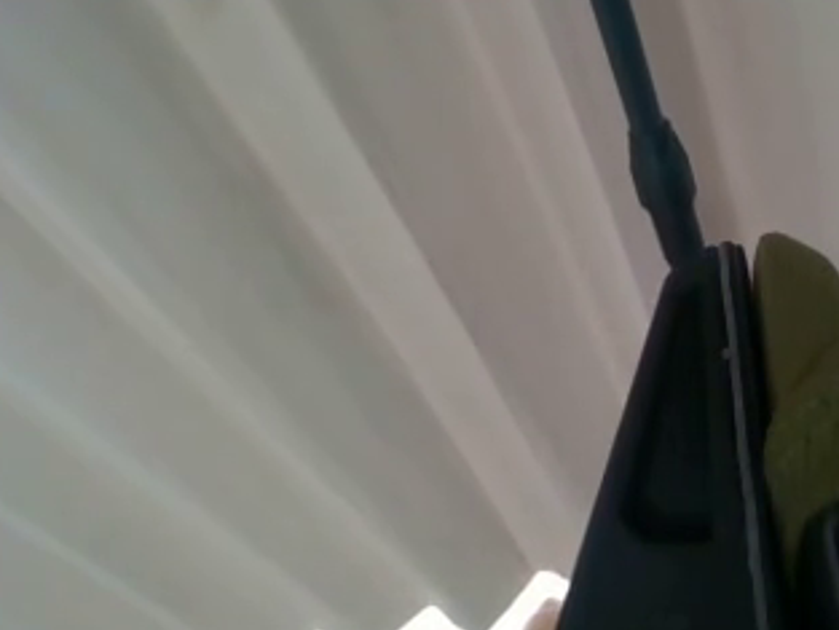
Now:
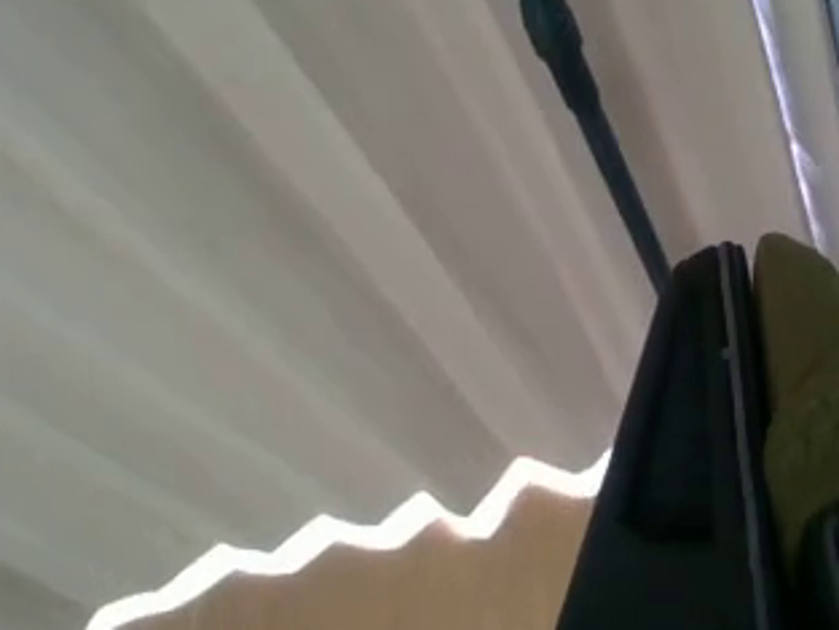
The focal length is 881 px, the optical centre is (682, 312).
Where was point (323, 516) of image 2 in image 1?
out of view
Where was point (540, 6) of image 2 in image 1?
[654, 152]
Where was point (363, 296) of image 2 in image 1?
[397, 412]
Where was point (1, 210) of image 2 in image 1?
[13, 291]
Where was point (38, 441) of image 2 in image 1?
[24, 527]
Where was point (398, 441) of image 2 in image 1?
[413, 552]
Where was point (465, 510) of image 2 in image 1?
[479, 629]
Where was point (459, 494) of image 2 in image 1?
[475, 613]
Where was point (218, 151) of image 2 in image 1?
[259, 250]
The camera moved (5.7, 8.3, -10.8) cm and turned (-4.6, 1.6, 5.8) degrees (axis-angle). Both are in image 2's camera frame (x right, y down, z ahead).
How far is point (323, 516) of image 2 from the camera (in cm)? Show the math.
Same point in image 1: out of view, so can't triangulate
Depth by eye ≈ 135.8 cm
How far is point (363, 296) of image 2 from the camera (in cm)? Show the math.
Same point in image 1: (397, 412)
Lens distortion: small
With the camera's turn undone = (397, 412) rotated by (4.6, -1.6, -5.8) degrees = (380, 371)
Shift in y = 371 − 296 = 75 px
Pixels from centre = 371 − 312 = 59 px
Depth = (focal length × move down − pixels from centre × move ahead) ÷ shift = (881 × 8.3 − 59 × (-10.8)) ÷ 75 = (7312.3 − (-637.2)) ÷ 75 = 7949.5 ÷ 75 = 106.0 cm
